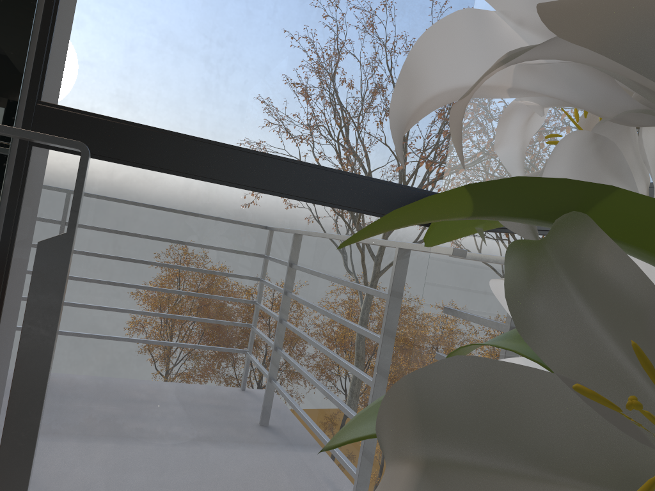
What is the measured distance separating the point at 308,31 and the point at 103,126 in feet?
10.0

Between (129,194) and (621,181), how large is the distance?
3.51 meters

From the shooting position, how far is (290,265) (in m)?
7.15

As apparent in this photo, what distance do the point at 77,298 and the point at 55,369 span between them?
438mm

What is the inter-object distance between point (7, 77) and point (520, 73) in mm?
1129

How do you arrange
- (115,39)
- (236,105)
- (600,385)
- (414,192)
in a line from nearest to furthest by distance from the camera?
(600,385) < (414,192) < (115,39) < (236,105)

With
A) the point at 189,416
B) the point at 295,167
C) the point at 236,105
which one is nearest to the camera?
the point at 295,167

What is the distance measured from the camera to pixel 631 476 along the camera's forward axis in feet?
0.64

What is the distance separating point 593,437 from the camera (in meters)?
0.19

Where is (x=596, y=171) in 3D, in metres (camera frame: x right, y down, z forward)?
(0.14, -0.04, 0.30)

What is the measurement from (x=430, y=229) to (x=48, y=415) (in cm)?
632

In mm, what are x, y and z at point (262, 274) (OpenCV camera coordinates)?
(-864, 463, 7546)

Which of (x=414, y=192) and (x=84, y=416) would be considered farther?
(x=84, y=416)

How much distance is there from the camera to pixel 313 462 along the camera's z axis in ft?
20.6

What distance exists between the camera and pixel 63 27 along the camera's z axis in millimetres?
5425

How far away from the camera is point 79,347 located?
319 centimetres

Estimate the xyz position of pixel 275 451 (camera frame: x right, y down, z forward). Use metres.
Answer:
(-0.58, 2.36, 6.32)

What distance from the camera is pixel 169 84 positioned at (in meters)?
3.59

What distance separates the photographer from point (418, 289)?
417 centimetres

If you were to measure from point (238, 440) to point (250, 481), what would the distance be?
2.04 feet

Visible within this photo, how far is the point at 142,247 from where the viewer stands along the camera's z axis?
3.50 meters

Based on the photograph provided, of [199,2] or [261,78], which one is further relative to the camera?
[261,78]

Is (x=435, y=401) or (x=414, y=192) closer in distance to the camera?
(x=435, y=401)
